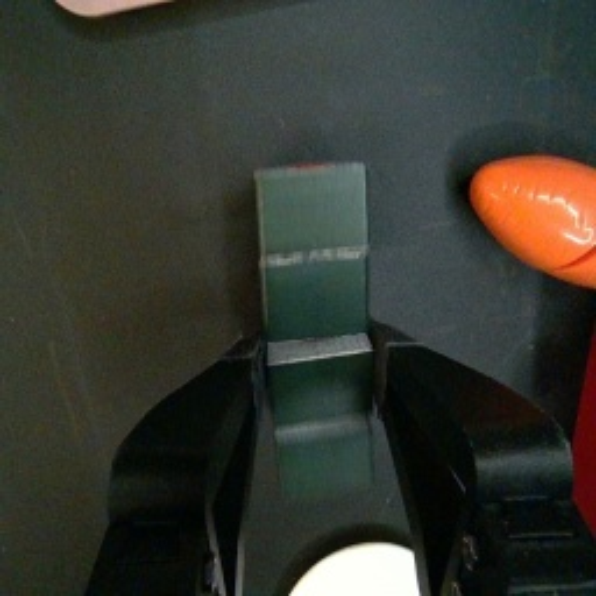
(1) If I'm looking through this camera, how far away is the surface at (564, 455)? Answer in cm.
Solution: The estimated depth of the surface at (564, 455) from the camera is 7.2 centimeters.
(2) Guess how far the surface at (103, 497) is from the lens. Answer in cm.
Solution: The distance between the camera and the surface at (103, 497) comes out to 18.3 centimeters.
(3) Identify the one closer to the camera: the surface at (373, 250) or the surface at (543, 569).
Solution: Comparing the surface at (373, 250) with the surface at (543, 569), the nearer to the camera is the surface at (543, 569).
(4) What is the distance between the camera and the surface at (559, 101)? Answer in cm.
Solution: The surface at (559, 101) sits 15.7 centimeters from the camera.
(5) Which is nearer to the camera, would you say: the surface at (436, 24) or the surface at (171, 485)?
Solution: Between the surface at (436, 24) and the surface at (171, 485), the one that comes first in depth is the surface at (171, 485).
